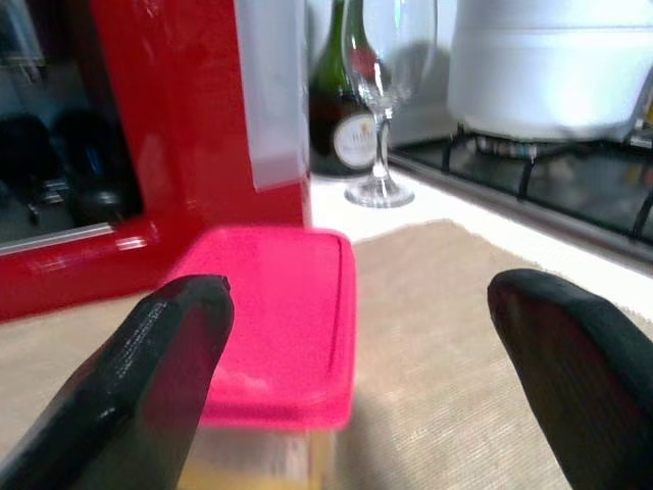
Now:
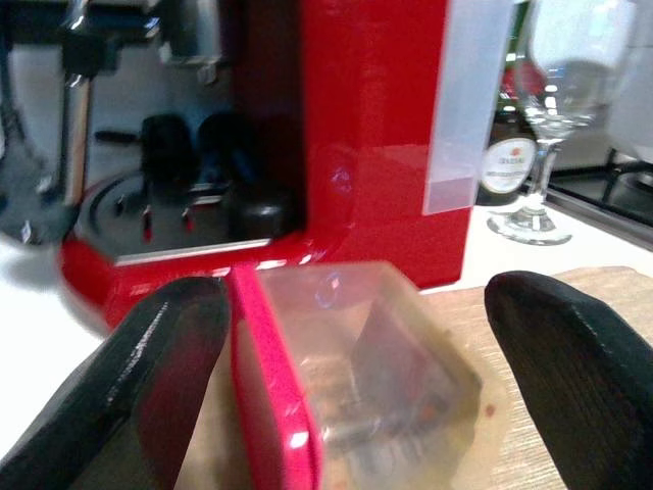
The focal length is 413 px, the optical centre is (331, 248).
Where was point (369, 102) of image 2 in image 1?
[177, 94]
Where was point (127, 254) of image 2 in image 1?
out of view
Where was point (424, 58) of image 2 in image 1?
[222, 52]
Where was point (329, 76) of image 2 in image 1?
[132, 72]
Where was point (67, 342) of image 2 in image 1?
out of view
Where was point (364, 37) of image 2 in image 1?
[158, 36]
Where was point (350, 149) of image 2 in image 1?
[168, 137]
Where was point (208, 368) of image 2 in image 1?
on the gripper
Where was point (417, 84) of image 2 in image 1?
[221, 75]
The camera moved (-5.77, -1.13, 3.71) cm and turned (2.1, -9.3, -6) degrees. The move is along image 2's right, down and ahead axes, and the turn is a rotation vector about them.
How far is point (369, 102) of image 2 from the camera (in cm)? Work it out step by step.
Match in image 1: (177, 94)
Lens distortion: small
With the camera's turn undone = (177, 94) rotated by (-2.1, 9.3, 6) degrees = (266, 106)
Shift in x = 266 - 369 = -103 px
Pixels from centre = 266 - 331 = -65 px
Depth = (focal length · move right - pixels from centre · move ahead) / shift = (413 · (-5.77) - (-65) · 3.71) / (-103) = (-2383.01 - (-241.15)) / (-103) = -2141.86 / (-103) = 20.8 cm
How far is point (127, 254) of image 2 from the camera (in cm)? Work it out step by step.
Match in image 1: out of view, so can't triangulate
Depth ≈ 22.9 cm
